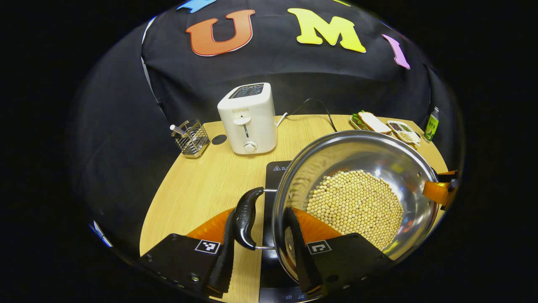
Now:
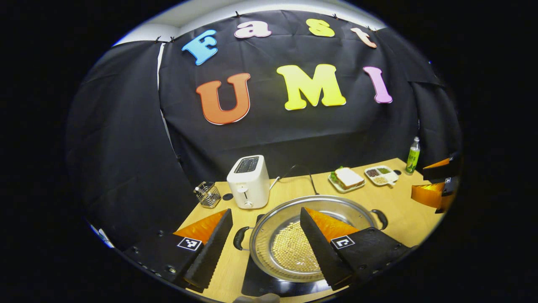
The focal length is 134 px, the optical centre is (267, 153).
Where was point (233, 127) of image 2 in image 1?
[228, 56]
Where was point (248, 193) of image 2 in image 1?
[249, 127]
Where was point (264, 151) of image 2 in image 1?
[269, 81]
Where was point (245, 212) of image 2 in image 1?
[244, 161]
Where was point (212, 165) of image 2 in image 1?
[199, 102]
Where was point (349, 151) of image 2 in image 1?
[366, 99]
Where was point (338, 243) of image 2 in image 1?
on the gripper
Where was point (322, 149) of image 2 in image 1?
[338, 90]
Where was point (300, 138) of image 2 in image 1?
[314, 73]
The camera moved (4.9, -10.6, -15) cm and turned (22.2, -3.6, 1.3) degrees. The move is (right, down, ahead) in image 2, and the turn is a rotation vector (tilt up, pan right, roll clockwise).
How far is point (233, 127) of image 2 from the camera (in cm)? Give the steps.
Match in image 1: (228, 56)
Lens distortion: too large to triangulate
Estimated depth ≈ 69.2 cm
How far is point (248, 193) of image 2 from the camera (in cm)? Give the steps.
Match in image 1: (249, 127)
Lens distortion: too large to triangulate
Estimated depth ≈ 45.0 cm
